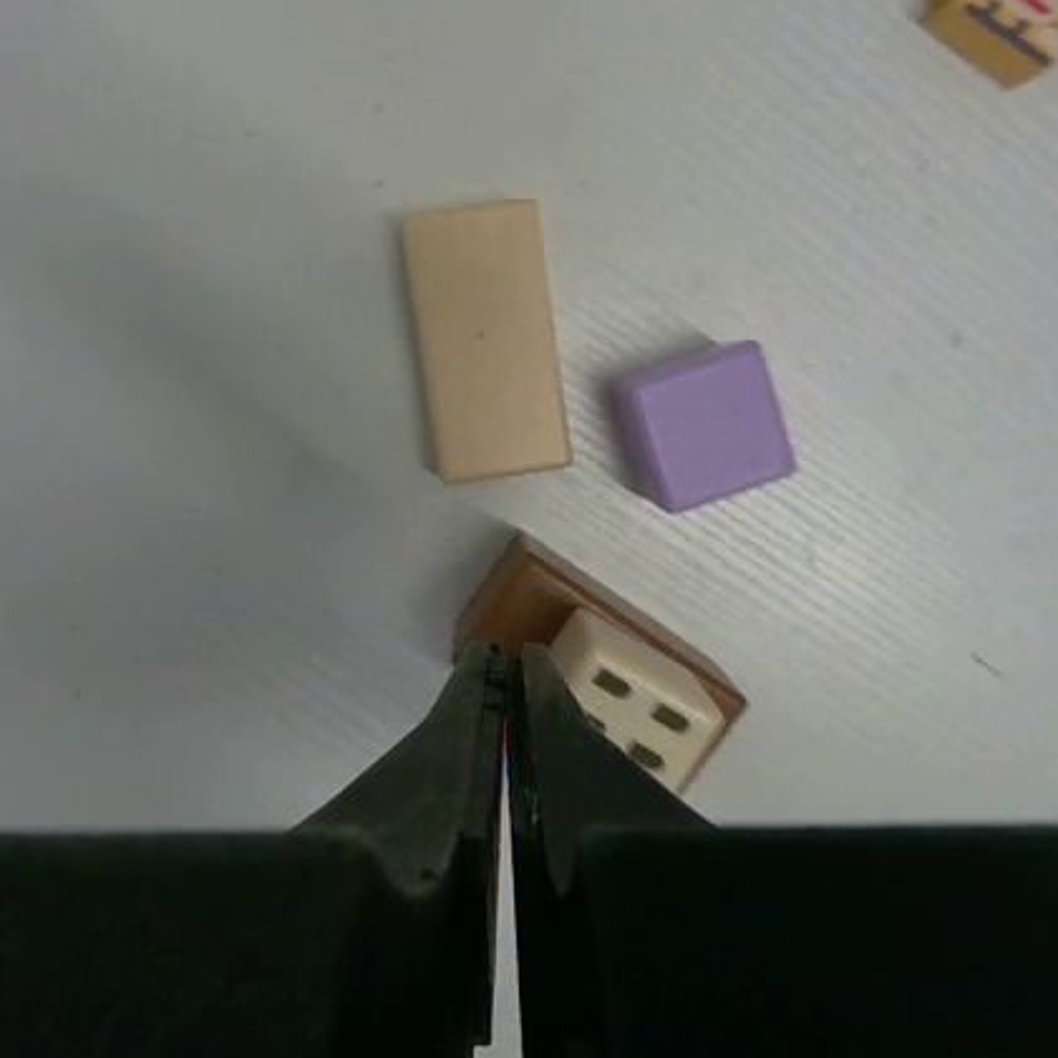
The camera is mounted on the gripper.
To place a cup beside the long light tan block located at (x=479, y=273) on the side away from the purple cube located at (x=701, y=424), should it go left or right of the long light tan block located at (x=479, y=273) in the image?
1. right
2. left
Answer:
2. left
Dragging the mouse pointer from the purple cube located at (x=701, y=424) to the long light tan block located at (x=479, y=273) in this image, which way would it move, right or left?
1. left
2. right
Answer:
1. left
